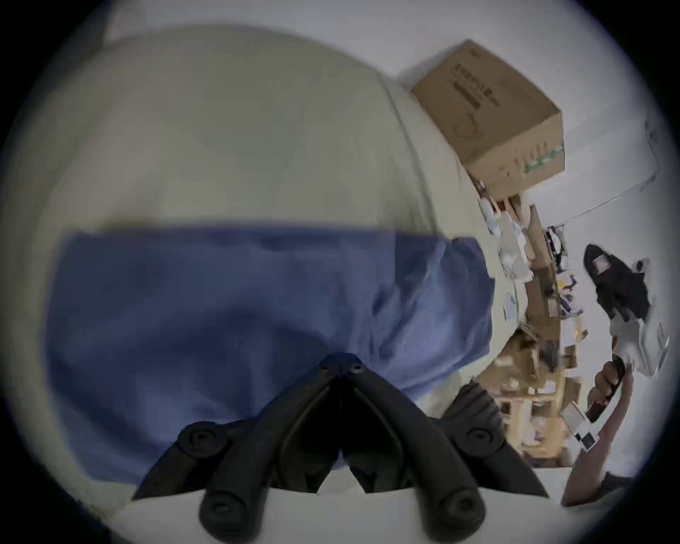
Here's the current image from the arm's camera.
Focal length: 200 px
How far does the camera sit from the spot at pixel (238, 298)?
10.8 centimetres
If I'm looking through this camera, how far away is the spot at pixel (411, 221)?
22.9 centimetres
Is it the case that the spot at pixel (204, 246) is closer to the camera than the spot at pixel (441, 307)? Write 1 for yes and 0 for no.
1
